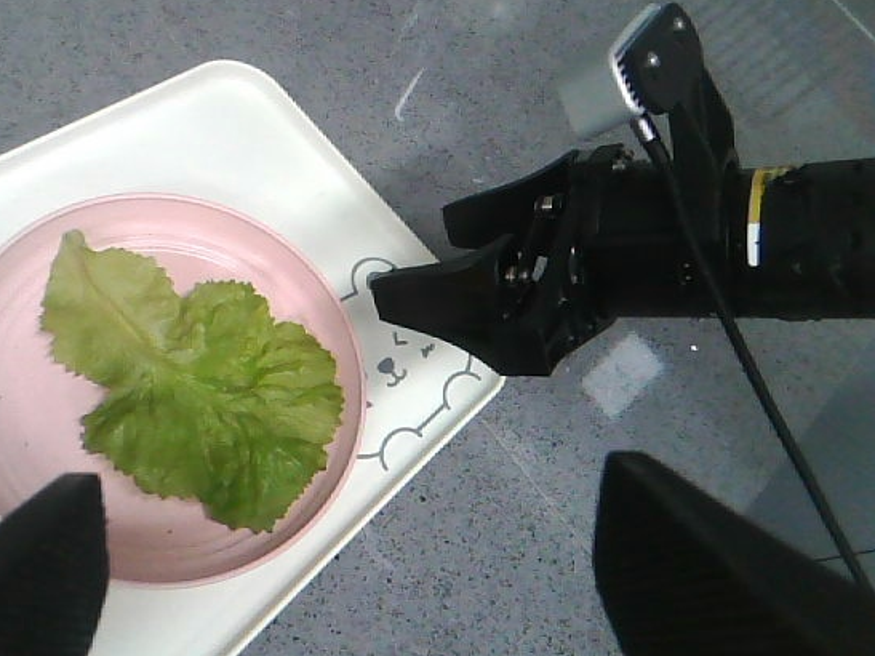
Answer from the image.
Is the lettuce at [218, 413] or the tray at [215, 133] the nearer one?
the lettuce

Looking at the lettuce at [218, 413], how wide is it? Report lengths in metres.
0.139 m

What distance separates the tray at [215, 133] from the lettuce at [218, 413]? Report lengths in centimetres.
17.7 cm

